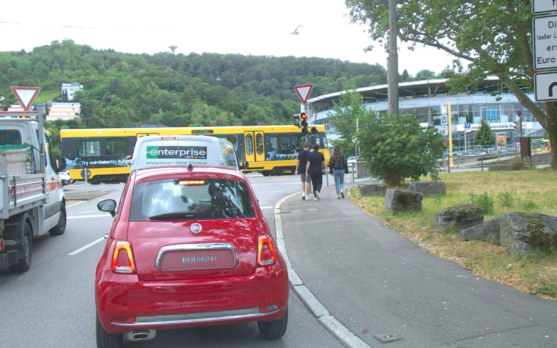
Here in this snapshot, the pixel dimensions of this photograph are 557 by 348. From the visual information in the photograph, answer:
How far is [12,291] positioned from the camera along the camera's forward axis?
626cm

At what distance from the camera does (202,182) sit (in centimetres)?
452

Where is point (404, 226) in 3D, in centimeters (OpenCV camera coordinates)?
(248, 98, 1004)

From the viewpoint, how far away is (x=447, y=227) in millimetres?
8973

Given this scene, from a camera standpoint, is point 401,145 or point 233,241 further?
point 401,145

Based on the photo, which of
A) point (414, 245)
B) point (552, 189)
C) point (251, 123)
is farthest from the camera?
point (251, 123)

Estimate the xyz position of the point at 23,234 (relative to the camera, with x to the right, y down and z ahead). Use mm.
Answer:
(-3554, 808, 7118)

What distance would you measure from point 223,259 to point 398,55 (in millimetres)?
18167

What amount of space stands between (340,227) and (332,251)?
2184 millimetres

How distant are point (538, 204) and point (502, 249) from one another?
5316mm

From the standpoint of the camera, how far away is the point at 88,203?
61.8ft

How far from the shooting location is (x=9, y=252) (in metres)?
6.38

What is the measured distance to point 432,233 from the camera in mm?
9000

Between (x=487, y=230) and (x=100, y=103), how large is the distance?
3072 cm

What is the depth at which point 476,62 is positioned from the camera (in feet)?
58.5

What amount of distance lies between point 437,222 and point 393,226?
90 centimetres

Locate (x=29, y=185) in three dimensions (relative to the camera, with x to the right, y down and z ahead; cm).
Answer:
(-360, 16, 735)

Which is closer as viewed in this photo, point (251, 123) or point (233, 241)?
point (233, 241)

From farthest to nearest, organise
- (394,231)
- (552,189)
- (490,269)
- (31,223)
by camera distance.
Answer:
(552,189)
(394,231)
(31,223)
(490,269)

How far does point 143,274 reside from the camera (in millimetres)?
3889

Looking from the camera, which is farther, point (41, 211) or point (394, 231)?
point (394, 231)

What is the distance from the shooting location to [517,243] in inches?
272

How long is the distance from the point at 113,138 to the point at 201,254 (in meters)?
30.0
